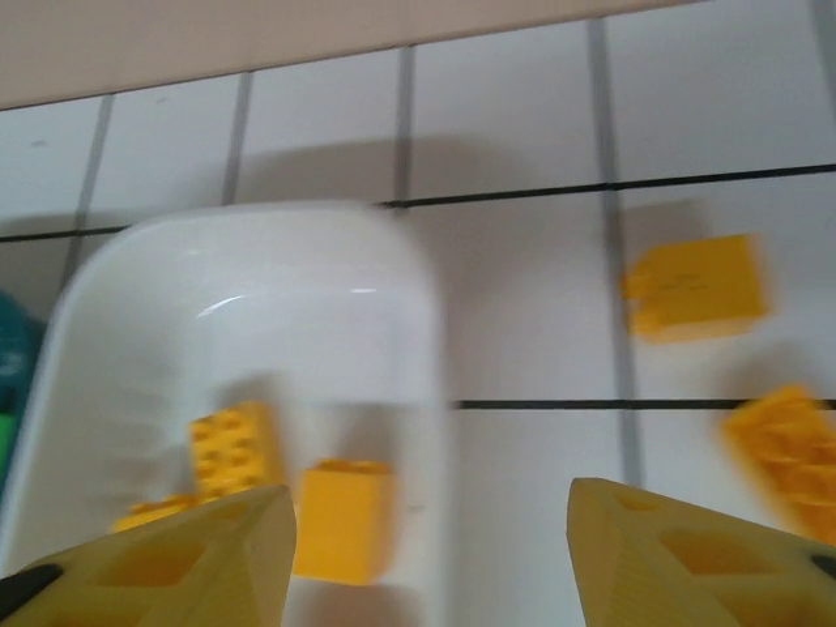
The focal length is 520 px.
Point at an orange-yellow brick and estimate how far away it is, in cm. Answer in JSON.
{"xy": [346, 519], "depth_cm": 18.8}
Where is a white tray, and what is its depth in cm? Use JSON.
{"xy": [297, 306], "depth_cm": 24.9}
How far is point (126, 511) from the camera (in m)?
0.23
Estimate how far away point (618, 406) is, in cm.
21.1
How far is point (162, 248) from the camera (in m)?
0.21
